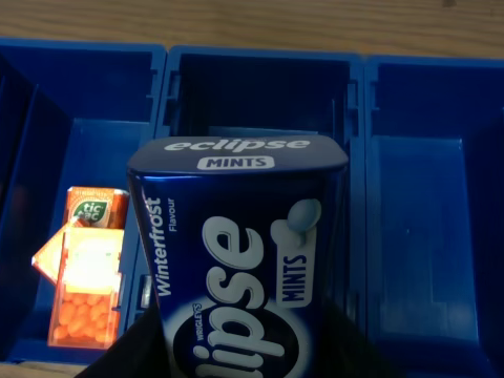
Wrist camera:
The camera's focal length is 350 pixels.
- the orange translucent candy box @ (x=86, y=284) forward offset from the gripper tips along the approach axis: 2.5 in
- end effector lateral offset to the orange translucent candy box @ (x=86, y=284): 3.6 in left
- finger-to-glossy dark-blue mint tin @ (x=233, y=284) gap: 1.6 in
- the blue mint tin @ (x=238, y=261) separation from fingertips: 1.7 in
